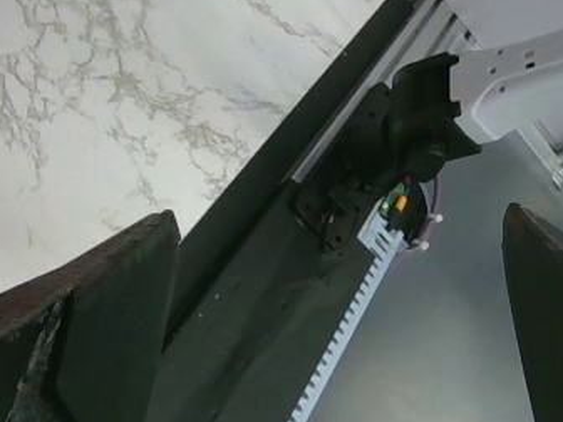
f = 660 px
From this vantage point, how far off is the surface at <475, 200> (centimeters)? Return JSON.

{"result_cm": 73.2}

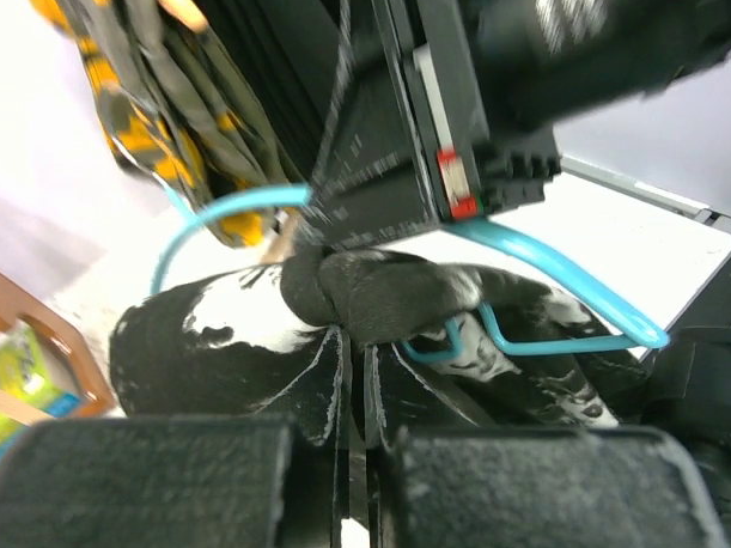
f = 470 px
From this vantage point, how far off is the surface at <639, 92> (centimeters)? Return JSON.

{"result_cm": 12.8}

